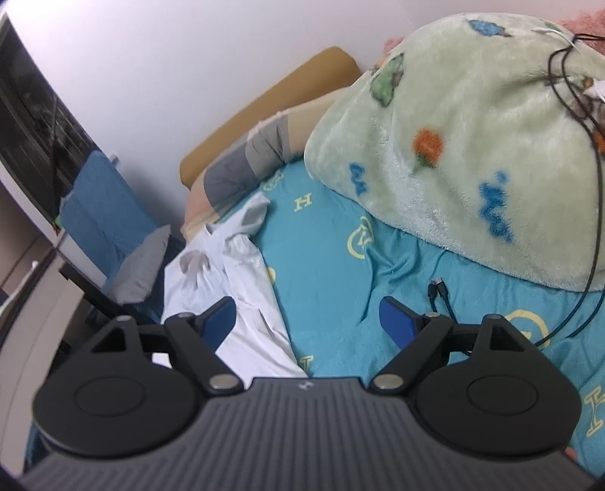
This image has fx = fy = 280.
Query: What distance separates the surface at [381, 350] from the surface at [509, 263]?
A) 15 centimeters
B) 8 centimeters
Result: A
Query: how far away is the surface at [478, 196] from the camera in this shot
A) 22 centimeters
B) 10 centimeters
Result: A
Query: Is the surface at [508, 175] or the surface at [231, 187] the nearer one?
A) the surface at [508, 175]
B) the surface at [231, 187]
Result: A
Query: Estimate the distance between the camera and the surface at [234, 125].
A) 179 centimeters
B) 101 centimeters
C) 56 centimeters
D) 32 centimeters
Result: B
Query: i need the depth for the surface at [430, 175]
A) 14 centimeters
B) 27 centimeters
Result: B
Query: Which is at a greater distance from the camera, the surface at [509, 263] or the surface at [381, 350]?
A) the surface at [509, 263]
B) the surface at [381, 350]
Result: B
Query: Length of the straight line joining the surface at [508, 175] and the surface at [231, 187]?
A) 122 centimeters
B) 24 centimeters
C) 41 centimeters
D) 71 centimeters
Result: D
